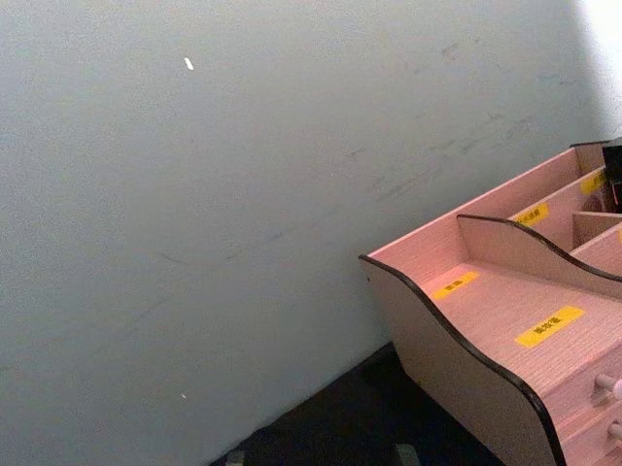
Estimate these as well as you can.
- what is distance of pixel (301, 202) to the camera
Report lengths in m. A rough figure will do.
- Depth: 0.43 m.
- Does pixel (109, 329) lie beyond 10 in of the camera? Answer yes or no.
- Yes
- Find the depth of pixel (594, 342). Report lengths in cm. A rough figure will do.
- Its depth is about 28 cm.
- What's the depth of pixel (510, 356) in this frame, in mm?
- Estimated at 303 mm.
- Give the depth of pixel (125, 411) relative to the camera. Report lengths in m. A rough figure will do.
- 0.40 m, roughly.
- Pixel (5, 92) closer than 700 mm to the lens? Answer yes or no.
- Yes
